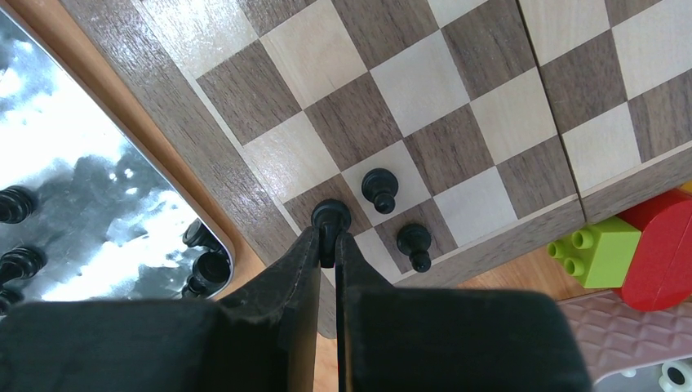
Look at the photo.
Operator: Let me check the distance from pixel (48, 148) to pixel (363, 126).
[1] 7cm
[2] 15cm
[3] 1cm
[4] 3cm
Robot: 2
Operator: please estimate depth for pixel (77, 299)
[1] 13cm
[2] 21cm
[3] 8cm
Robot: 2
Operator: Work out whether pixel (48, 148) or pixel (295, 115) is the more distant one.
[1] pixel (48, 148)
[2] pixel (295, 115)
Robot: 1
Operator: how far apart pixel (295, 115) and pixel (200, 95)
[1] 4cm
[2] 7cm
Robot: 1
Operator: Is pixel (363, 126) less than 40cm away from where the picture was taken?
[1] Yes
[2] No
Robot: 1
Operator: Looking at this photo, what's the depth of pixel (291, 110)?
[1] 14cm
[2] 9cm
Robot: 1
